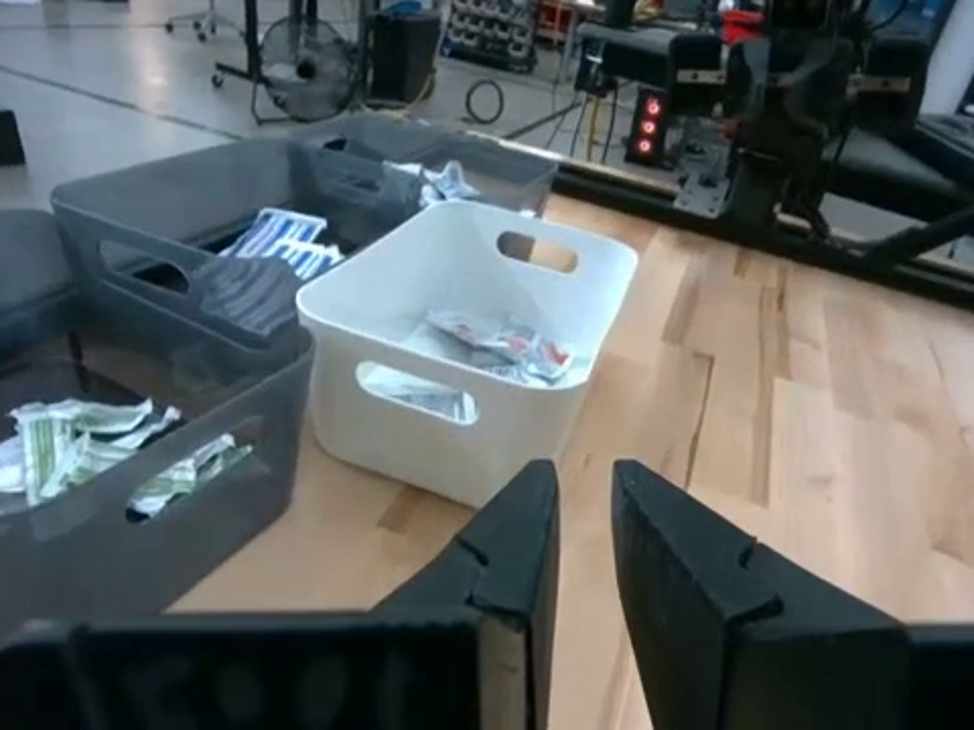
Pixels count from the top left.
Prompt: How far apart sideways are the gripper tips and the white bin near <433, 266>, and in what direction? (Unit: cm) Round it. Answer in a sentence.
Response: Measured sideways from the fingers, the position of the white bin near <433, 266> is 7 cm left.

Prompt: Should the hand be moved left or right to match up with the grey bin near <15, 325>? Answer in a sentence.
Response: Relative to the end effector, the grey bin near <15, 325> falls on the left.

Prompt: How far to go forward till I'm level with the grey bin near <15, 325>? (Unit: cm) Round it. Answer in a sentence.
Response: Moving straight along its axis, the tool tip reaches the level of the grey bin near <15, 325> after 21 cm.

